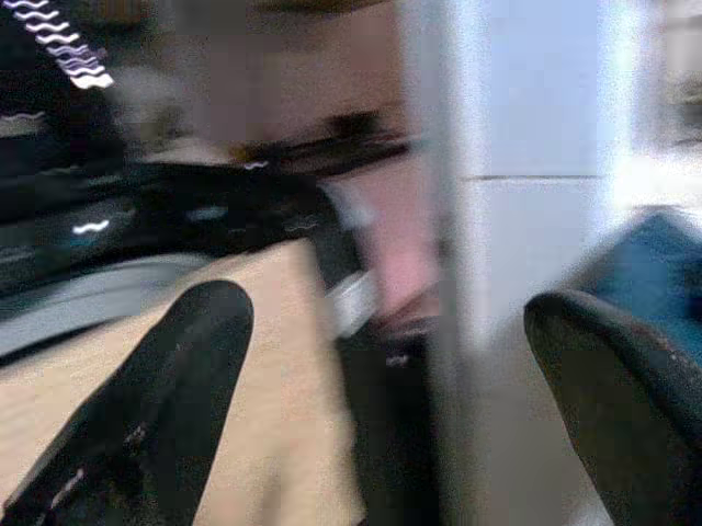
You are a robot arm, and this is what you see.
how far away is the spot at pixel (567, 190) from the spot at pixel (584, 235)
(A) 7.4 cm
(B) 4.3 cm
(C) 12.9 cm
B

Which of the spot at pixel (599, 322) or the spot at pixel (584, 235) is the shorter distance from the camera?
(A) the spot at pixel (584, 235)
(B) the spot at pixel (599, 322)
B

Determine whether the spot at pixel (567, 190) is positioned at a distance of less than 30 cm from the camera.
(A) Yes
(B) No
B

dist the spot at pixel (293, 252) to the spot at pixel (159, 324)?
(A) 29.9 cm
(B) 16.8 cm
A

